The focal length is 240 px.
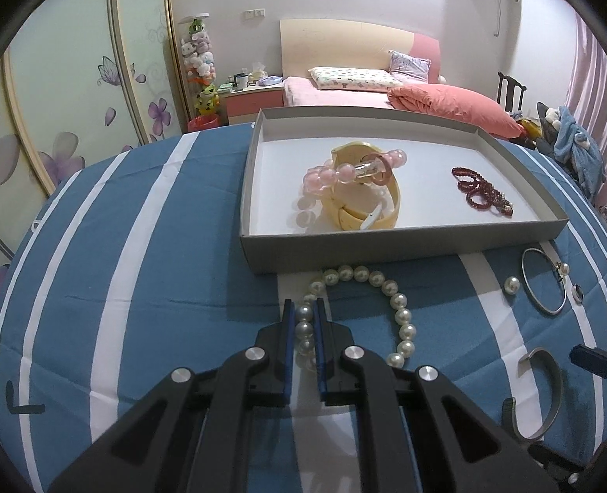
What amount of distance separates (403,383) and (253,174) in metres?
0.166

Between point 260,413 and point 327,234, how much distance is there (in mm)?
95

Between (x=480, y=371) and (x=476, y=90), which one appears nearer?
(x=480, y=371)

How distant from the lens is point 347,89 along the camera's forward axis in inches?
55.26

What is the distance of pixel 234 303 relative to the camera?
13.2cm

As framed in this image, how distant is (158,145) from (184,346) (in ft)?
1.005

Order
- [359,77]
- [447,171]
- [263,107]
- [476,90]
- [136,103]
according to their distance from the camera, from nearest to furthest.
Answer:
1. [447,171]
2. [136,103]
3. [359,77]
4. [263,107]
5. [476,90]

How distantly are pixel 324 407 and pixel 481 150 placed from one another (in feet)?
1.246

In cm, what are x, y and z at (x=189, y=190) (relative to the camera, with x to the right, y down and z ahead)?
(-10.7, -5.3, 20.4)

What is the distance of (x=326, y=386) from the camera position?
2.70 inches

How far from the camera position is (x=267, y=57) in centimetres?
151.8

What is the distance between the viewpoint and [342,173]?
5.88 inches

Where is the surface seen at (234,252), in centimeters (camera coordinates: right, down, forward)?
(-4.6, 0.4, 15.6)

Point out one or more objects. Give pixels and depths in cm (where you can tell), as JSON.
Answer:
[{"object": "dark red bead string", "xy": [481, 192]}, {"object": "gray tray", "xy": [344, 252], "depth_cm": 13.2}, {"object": "yellow bangle", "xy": [386, 214]}, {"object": "pink bead bracelet", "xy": [328, 176]}, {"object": "white pearl bracelet", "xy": [398, 307]}]

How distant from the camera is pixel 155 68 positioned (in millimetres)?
1065

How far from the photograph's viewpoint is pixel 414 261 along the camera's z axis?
14.8cm

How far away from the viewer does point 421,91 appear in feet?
3.060

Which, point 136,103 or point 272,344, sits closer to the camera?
point 272,344
